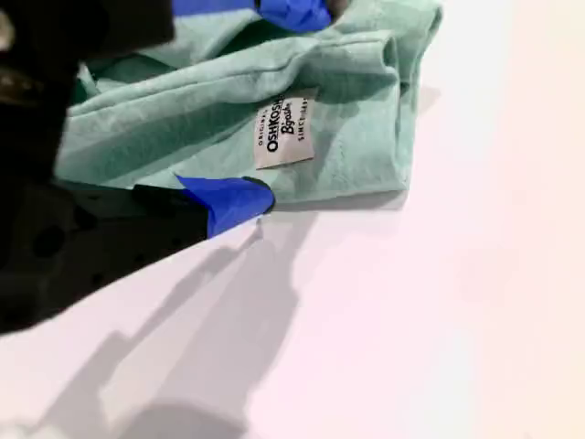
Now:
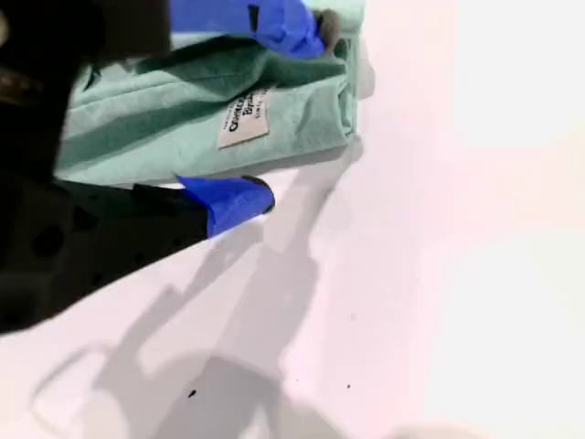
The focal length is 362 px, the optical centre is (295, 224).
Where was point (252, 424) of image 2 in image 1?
out of view
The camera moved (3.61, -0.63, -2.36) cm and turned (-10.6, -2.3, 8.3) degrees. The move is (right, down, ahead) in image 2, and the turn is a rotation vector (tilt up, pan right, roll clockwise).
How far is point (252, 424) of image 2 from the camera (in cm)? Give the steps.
Same point in image 1: out of view, so can't triangulate
Estimated depth ≈ 8.7 cm
